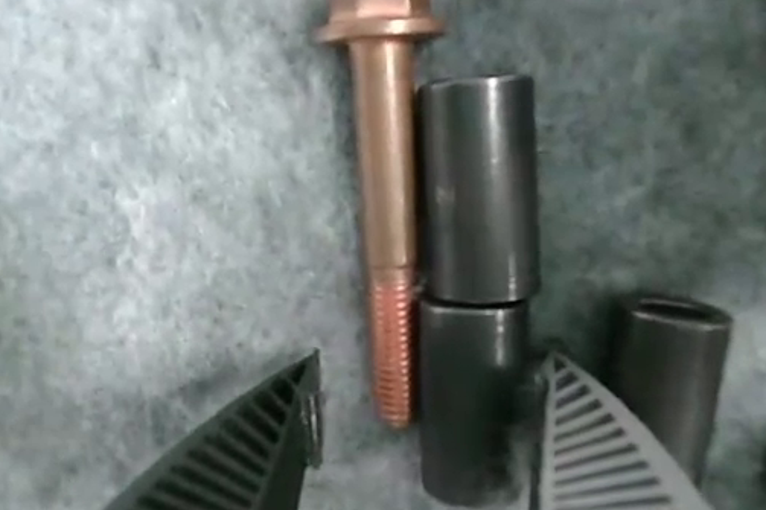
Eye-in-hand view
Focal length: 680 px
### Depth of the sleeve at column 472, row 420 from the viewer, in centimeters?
10.8 cm

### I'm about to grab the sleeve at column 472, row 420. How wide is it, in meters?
0.016 m

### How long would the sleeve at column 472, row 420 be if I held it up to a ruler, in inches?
1.3 in

